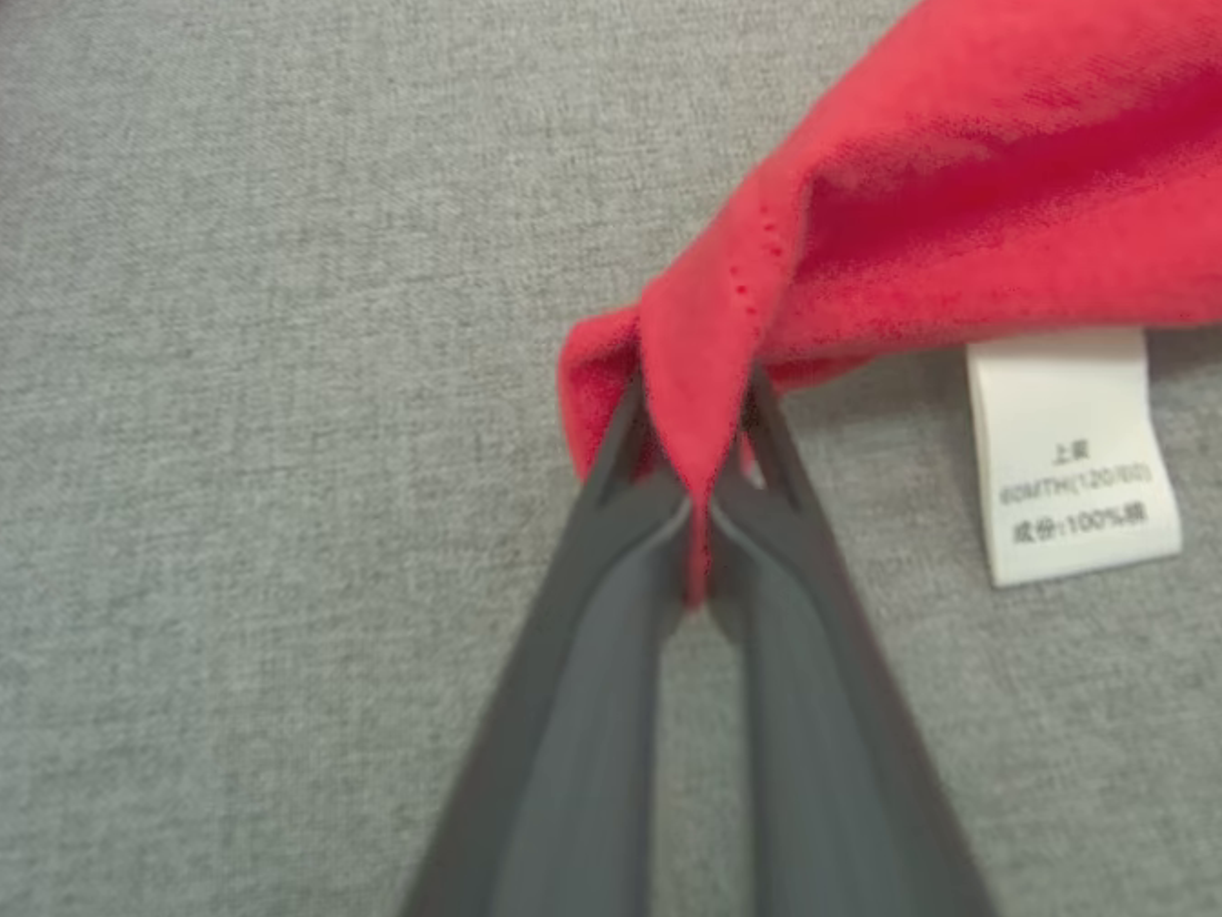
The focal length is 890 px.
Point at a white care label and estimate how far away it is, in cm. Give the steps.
Pixel: (1071, 461)
Endpoints: (1050, 333), (1090, 570)
Size in pixels = √((1090 - 1050)² + (570 - 333)²) = 240 px
Physical size ≈ 3.1 cm
Depth = focal length · physical size / size in pixels = 890 · 3.1 / 240 = 11.5 cm
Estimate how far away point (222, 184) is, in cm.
15.0
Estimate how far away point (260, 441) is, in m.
0.124
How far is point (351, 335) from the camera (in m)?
0.133
